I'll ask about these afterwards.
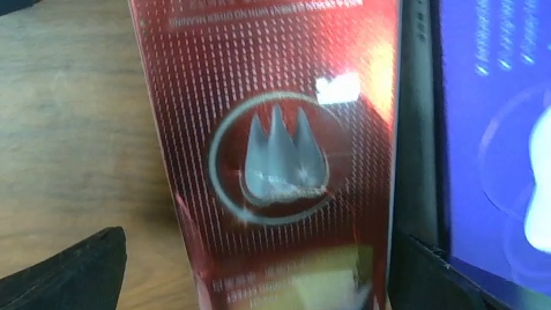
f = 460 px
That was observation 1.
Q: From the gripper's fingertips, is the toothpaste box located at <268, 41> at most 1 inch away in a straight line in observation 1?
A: No
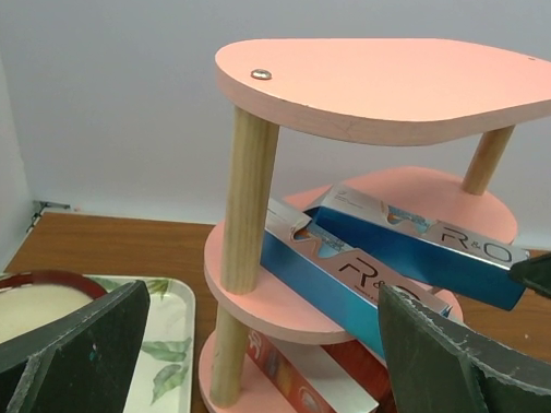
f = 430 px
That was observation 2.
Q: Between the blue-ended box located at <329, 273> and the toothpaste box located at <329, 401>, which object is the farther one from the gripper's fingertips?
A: toothpaste box
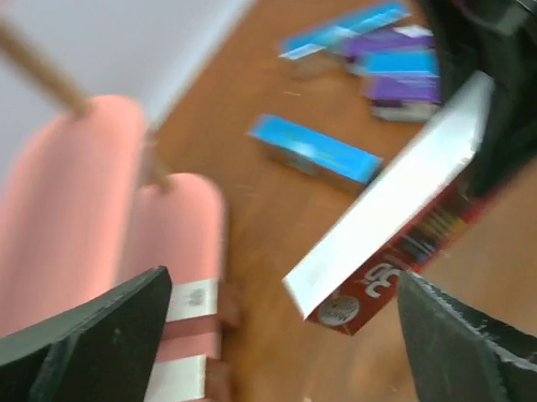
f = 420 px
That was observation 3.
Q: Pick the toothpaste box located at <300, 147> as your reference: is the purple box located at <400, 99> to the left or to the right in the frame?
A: right
